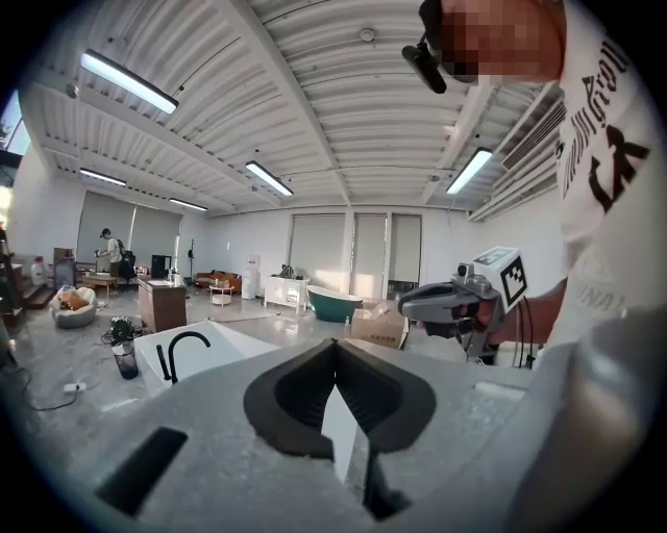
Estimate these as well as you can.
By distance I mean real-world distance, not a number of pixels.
<question>Measure the straight-line distance from the spot at column 427, row 341 to the spot at column 230, row 223.</question>
<answer>6.53 metres</answer>
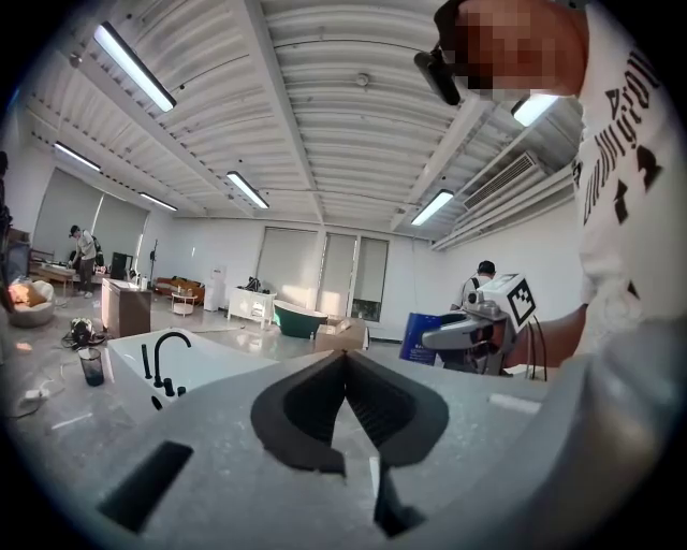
<question>Measure the straight-line distance from the spot at column 396, row 222 to the spot at column 212, row 216.</question>
<answer>5.33 metres</answer>
